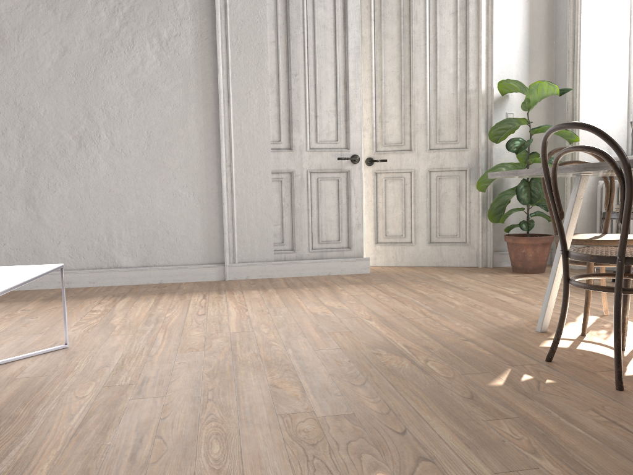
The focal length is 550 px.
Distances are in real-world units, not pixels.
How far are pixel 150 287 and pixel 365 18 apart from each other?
305 centimetres

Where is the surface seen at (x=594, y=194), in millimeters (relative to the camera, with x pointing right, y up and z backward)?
(2388, 410, -4711)

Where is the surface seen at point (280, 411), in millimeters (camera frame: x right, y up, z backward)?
(-115, -540, -1748)

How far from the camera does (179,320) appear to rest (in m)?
3.08

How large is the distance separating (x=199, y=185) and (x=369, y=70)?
1911mm

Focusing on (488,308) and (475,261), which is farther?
(475,261)

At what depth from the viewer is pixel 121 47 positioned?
169 inches

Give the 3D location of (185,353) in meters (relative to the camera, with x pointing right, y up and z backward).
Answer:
(-0.58, -0.49, -2.43)

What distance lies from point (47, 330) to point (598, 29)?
4.72 metres

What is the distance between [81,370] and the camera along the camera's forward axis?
222 centimetres

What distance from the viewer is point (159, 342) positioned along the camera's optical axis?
2624mm

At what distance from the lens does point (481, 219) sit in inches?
194

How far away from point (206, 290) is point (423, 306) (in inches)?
64.8

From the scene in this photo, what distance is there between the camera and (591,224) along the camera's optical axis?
4.73 meters

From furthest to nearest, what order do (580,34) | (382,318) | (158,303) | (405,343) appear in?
(580,34)
(158,303)
(382,318)
(405,343)

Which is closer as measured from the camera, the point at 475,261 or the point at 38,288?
the point at 38,288

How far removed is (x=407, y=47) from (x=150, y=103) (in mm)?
2322

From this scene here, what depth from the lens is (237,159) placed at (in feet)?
14.8

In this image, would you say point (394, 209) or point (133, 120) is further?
point (394, 209)

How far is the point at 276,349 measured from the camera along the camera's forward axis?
247 centimetres

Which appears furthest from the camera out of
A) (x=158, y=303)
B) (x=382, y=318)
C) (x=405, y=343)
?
(x=158, y=303)

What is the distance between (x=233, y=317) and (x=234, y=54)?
236 cm

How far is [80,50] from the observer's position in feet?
13.9
